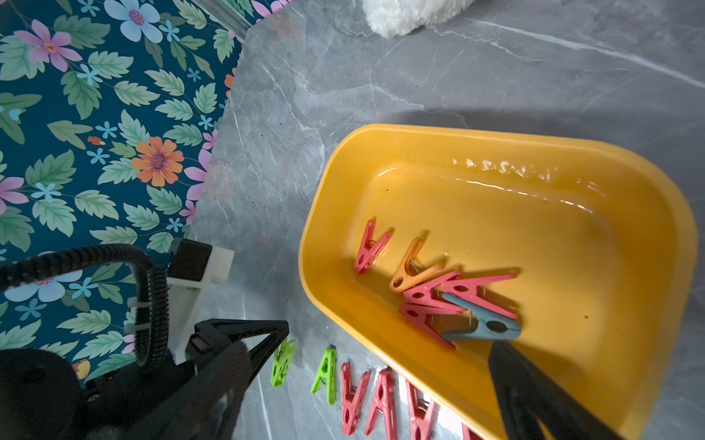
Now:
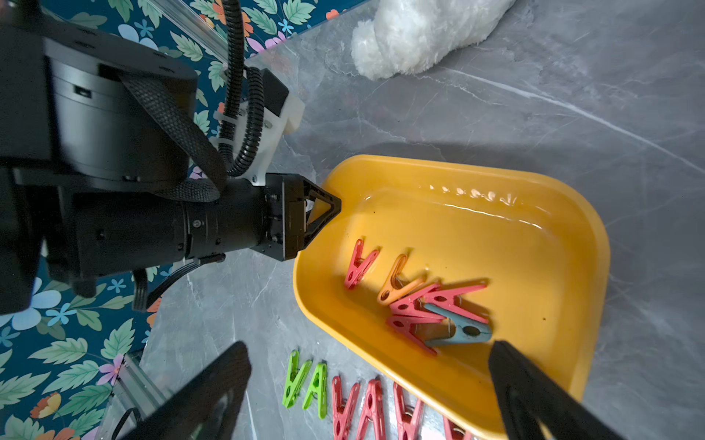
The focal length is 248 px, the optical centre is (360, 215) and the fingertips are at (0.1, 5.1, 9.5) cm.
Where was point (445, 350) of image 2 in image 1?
[464, 345]
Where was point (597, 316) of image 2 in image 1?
[674, 318]
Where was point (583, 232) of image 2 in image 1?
[652, 213]
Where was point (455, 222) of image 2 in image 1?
[480, 201]
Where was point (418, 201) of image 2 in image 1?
[437, 178]
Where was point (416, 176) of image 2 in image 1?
[436, 147]
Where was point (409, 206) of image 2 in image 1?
[426, 183]
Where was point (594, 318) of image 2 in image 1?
[668, 320]
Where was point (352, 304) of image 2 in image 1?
[362, 289]
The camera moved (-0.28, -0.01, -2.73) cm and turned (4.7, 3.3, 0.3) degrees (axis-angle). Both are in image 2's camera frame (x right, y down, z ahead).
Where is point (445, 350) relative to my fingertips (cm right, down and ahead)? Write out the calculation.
In image 1: (464, 345)
Lens distortion: small
With the camera's turn undone = (464, 345) rotated by (-4.7, -3.3, -0.3) degrees = (453, 368)
Shift in y = 368 - 350 = 18 px
Pixels from centre = 368 - 215 = 153 px
Depth = (focal length * move down - pixels from centre * move ahead) / shift = (248 * (-0.01) - 153 * (-2.73)) / 18 = (-2.48 - (-417.69)) / 18 = 415.21 / 18 = 23.1 cm
Right of the camera ≈ 7.9 cm
Down from the camera ≈ 11.8 cm
Offset = (right, down, depth) - fingertips = (7.9, 11.8, 23.1) - (0.1, 5.1, 9.5) = (7.8, 6.7, 13.6) cm
Between the fingers? no
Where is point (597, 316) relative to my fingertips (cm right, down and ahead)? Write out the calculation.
In image 1: (674, 318)
Lens distortion: small
With the camera's turn undone = (674, 318) rotated by (-4.7, -3.3, -0.3) degrees = (650, 333)
Shift in x = 650 - 597 = 53 px
Pixels from centre = 650 - 360 = 290 px
Depth = (focal length * move right - pixels from centre * move ahead) / shift = (248 * (-0.28) - 290 * (-2.73)) / 53 = (-69.44 - (-791.7)) / 53 = 722.26 / 53 = 13.6 cm
Right of the camera ≈ 13.0 cm
Down from the camera ≈ 5.3 cm
Offset = (right, down, depth) - fingertips = (13.0, 5.3, 13.6) - (0.1, 5.1, 9.5) = (12.9, 0.2, 4.1) cm
Between the fingers? no
